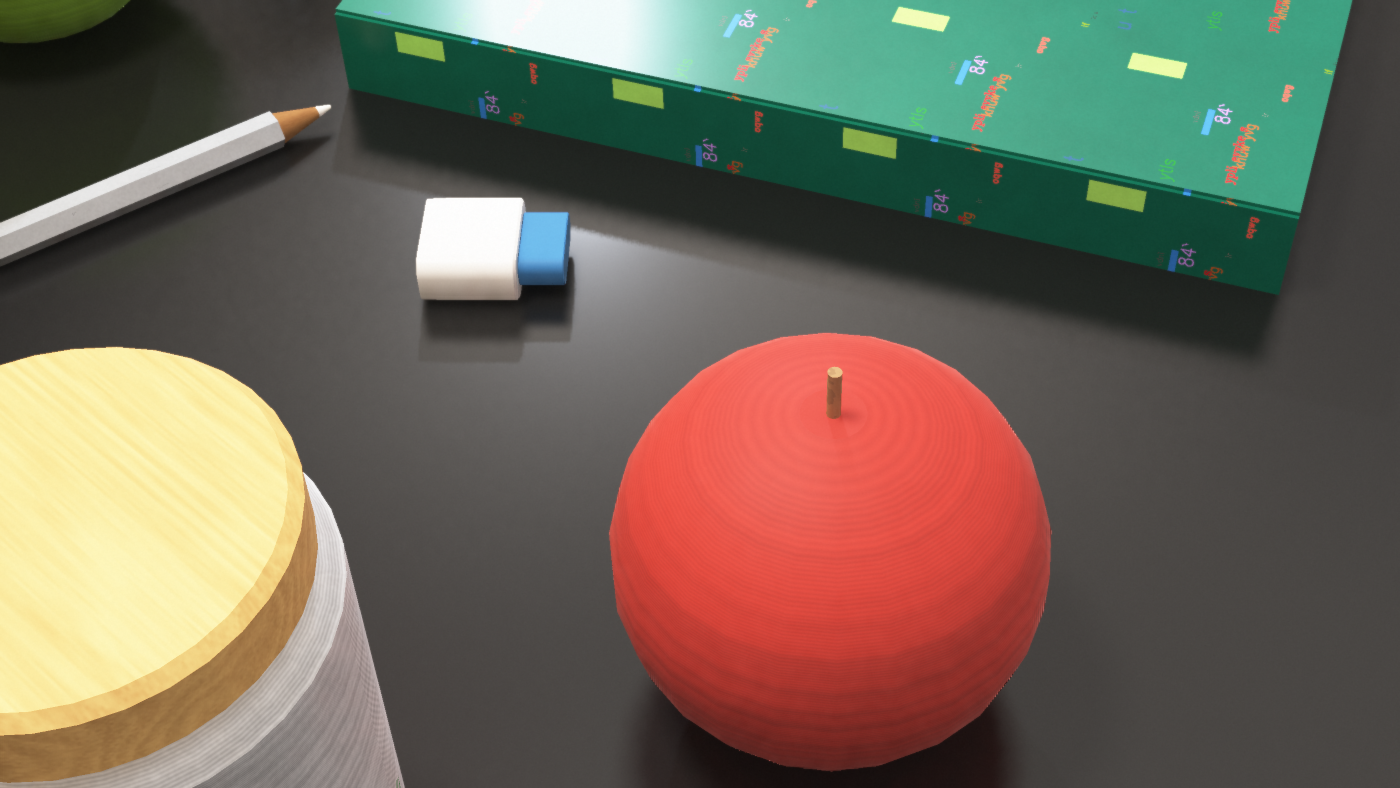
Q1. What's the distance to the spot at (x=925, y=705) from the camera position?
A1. 33.7 centimeters

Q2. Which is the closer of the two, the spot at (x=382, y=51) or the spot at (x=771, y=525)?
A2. the spot at (x=771, y=525)

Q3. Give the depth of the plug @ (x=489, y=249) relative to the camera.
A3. 45.7 centimeters

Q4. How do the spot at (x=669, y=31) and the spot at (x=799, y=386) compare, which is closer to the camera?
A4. the spot at (x=799, y=386)

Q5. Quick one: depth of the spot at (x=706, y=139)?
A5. 48.7 centimeters

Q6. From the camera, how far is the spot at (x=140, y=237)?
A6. 48.2 centimeters

